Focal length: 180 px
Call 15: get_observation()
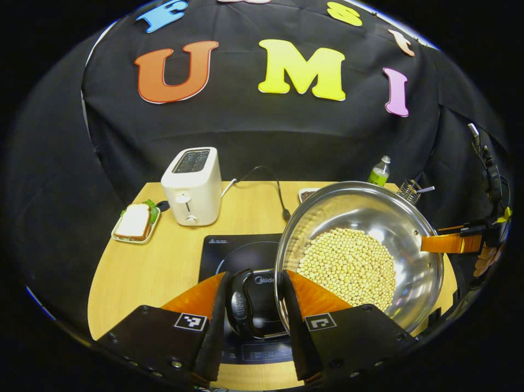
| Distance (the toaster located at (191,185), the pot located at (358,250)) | 33 cm |
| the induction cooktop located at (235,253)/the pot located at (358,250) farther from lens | The induction cooktop |
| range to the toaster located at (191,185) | 34 cm |
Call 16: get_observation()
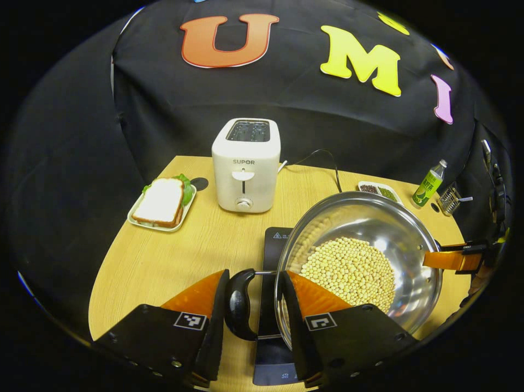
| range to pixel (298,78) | 40 cm |
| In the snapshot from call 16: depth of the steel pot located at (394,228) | 22 cm |
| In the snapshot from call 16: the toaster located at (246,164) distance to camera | 26 cm |
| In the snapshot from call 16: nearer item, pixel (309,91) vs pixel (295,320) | Pixel (295,320) |
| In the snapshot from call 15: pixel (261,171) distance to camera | 67 cm |
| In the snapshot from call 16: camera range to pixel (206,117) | 48 cm |
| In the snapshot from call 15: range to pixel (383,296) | 16 cm |
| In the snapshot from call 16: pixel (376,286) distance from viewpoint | 18 cm |
